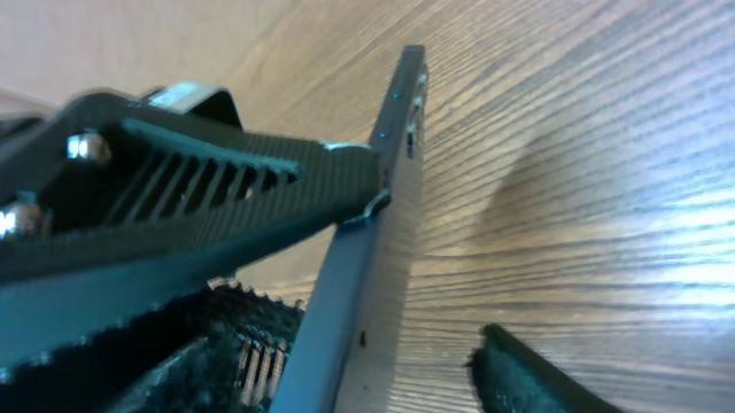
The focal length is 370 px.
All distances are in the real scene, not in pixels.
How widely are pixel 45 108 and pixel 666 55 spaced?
94.0 centimetres

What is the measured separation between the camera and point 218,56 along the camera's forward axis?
0.599 meters

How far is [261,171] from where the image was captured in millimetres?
77

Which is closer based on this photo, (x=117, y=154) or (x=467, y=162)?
(x=117, y=154)

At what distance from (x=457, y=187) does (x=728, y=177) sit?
0.442ft

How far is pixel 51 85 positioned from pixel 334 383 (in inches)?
33.52

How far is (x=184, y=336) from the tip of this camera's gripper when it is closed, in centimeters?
8.0

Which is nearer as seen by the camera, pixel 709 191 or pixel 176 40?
pixel 709 191

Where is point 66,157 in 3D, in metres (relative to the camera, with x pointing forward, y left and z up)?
(0.074, 0.060, 0.009)

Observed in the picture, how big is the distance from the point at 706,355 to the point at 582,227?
0.071m

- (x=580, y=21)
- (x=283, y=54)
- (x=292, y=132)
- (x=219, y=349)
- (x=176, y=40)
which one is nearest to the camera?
(x=219, y=349)

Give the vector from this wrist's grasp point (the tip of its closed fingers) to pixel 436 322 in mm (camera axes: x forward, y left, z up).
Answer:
(155, -49, -45)

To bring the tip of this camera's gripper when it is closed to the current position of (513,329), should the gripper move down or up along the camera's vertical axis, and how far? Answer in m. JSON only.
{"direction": "down", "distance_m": 0.037}

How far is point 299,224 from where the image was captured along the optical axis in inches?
2.54

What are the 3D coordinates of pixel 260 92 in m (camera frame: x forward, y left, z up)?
(0.522, 0.146, 0.158)

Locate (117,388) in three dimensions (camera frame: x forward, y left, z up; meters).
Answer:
(0.102, 0.068, -0.051)

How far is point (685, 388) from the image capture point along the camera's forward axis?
0.157 meters

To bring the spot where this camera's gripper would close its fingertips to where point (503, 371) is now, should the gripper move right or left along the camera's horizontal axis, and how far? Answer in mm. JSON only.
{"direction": "right", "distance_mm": 30}

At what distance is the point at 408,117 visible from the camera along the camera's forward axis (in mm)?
100

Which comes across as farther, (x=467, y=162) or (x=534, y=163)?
(x=467, y=162)

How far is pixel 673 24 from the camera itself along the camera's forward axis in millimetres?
183

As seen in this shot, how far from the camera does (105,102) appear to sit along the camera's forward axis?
8.5 centimetres

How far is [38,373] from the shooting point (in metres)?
0.079

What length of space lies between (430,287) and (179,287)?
215 millimetres

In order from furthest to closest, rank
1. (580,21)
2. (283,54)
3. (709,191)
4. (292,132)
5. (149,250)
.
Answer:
(283,54)
(292,132)
(580,21)
(709,191)
(149,250)

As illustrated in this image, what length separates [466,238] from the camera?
0.246 m

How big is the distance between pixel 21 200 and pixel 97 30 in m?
0.638
